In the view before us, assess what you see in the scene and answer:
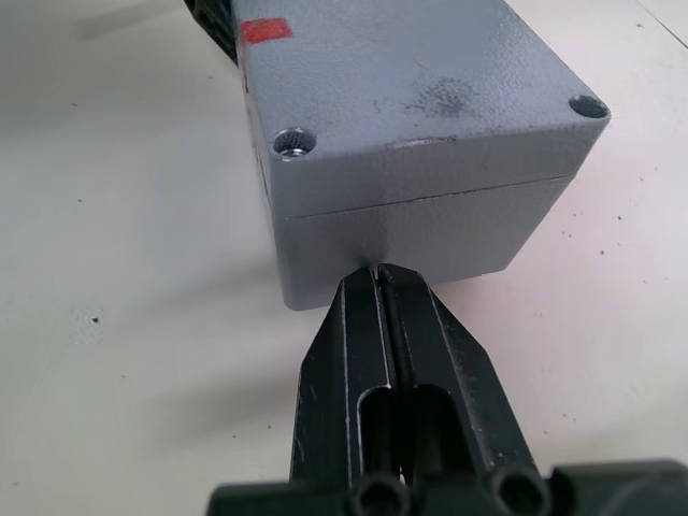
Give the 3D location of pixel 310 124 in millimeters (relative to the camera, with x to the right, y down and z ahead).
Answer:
(-6, -23, 74)

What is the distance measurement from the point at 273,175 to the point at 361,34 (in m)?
0.042

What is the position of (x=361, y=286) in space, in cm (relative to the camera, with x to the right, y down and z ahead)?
(0.4, 0.6, 9.1)

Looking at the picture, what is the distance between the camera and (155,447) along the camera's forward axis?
100 millimetres

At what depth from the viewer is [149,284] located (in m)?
0.120

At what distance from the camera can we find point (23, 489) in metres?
0.093

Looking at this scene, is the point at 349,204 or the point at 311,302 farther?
the point at 311,302

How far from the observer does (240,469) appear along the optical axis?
0.328ft

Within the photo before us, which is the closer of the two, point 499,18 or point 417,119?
point 417,119

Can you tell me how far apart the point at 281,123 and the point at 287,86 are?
11 mm

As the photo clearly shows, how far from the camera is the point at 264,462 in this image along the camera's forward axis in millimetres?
101

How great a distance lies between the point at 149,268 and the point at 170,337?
0.87 inches

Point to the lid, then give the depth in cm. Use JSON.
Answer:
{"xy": [397, 81], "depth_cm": 8.2}

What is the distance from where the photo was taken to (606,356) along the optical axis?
123 mm

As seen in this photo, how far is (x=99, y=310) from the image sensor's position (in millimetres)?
115

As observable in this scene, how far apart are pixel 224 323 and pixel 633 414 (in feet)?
0.383

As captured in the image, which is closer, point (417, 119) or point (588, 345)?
point (417, 119)

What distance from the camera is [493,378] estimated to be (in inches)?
2.58
